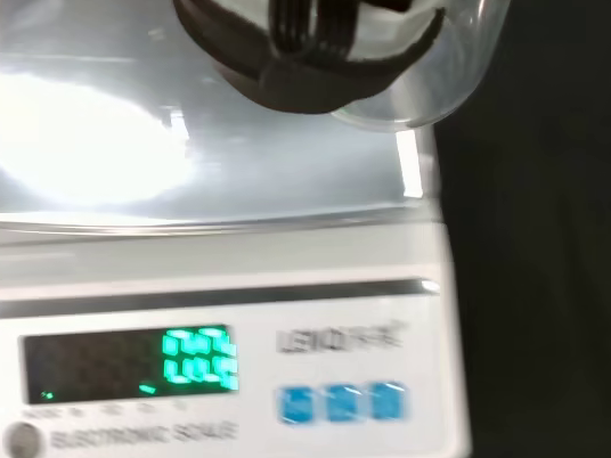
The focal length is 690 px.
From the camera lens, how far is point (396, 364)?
25.1 cm

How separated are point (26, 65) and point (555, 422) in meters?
0.256

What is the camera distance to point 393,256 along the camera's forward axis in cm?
25.5

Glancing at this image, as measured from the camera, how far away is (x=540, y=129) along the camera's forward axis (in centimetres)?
35.2

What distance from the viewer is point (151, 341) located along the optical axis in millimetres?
254

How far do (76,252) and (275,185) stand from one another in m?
0.078

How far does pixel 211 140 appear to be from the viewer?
267 mm

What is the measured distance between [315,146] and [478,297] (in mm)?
104

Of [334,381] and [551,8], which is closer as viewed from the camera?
[334,381]

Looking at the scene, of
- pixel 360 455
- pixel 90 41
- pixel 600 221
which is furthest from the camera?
pixel 600 221

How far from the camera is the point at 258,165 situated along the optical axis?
262 millimetres

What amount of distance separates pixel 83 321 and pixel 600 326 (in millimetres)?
212

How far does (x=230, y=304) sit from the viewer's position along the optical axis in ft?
0.834

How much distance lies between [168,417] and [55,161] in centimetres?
10.4

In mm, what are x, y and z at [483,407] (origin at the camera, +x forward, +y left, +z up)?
(283, -72, -73)

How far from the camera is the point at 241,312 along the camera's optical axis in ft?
0.833

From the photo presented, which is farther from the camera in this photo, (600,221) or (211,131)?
(600,221)

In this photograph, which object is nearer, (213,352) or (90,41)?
(213,352)

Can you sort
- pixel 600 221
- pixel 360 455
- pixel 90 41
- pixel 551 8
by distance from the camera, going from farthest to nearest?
pixel 551 8
pixel 600 221
pixel 90 41
pixel 360 455

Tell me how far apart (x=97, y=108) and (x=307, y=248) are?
10.0 cm

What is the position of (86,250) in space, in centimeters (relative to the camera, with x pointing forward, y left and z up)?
(26.0, 8.2, -0.8)

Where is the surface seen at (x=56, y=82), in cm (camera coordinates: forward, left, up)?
(28.0, 9.9, 5.8)

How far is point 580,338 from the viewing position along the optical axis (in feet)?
0.975
